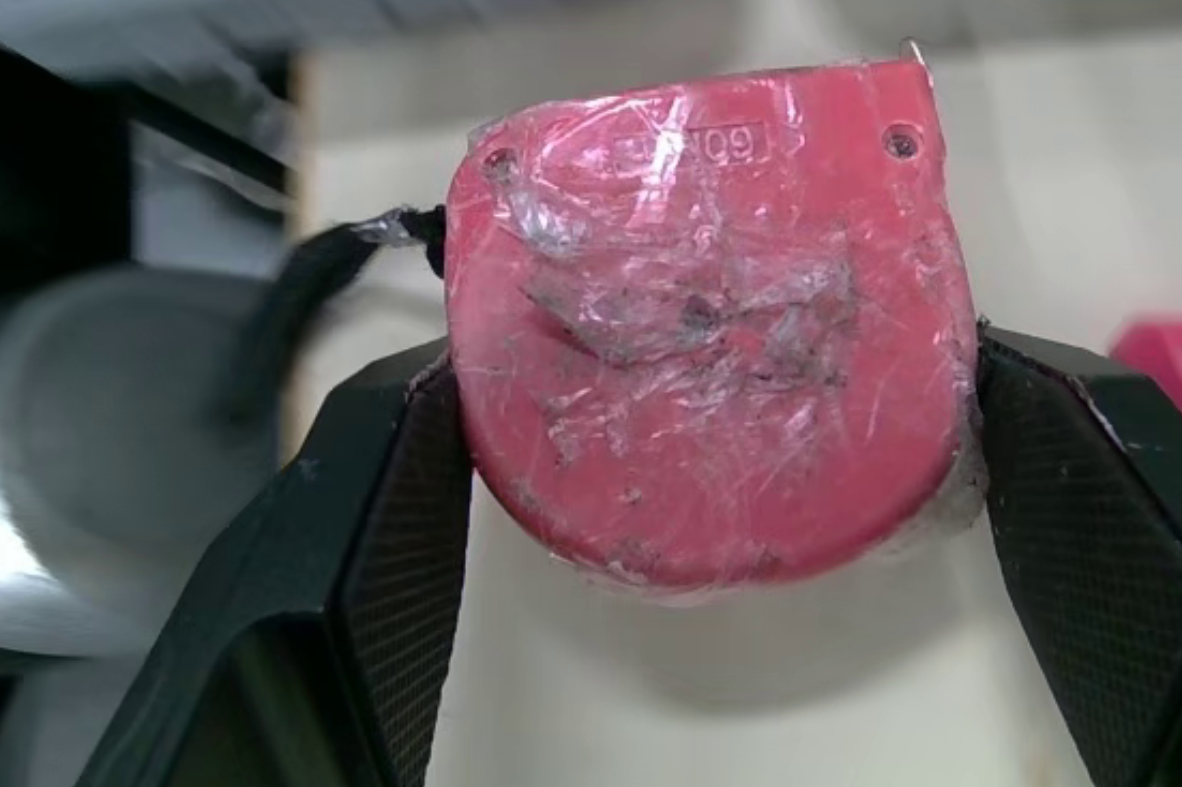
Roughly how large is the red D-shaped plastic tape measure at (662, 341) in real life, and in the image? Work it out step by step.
Real span ≈ 5.5 cm
Edges: (456, 370), (968, 299)
Apparent span = sqrt((968 - 456)^2 + (370 - 299)^2) = 517 px
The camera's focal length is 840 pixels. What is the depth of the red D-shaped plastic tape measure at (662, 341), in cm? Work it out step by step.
Depth = focal length * real span / apparent span = 840 * 5.5 / 517 = 8.9 cm
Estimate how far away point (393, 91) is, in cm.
12.7
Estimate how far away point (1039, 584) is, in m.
0.08
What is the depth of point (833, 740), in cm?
9.3
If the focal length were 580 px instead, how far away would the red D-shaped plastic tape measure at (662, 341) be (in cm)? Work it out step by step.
Depth = focal length * real span / apparent span = 580 * 5.5 / 517 = 6.2 cm
